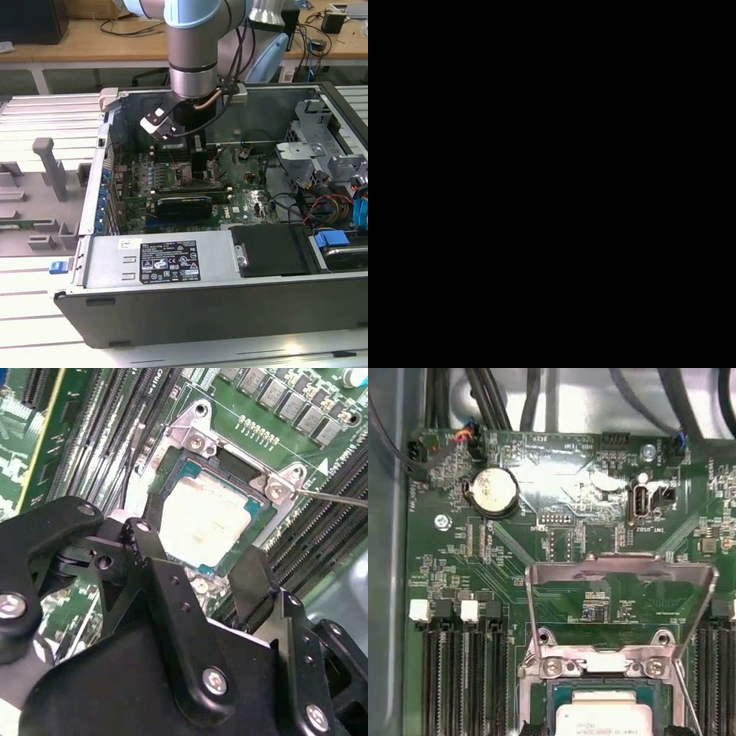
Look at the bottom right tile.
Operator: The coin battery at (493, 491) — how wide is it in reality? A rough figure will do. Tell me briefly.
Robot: That'd be about 23 millimeters.
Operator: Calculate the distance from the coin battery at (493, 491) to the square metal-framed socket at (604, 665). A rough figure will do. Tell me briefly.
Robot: Somewhere around 93 millimeters.
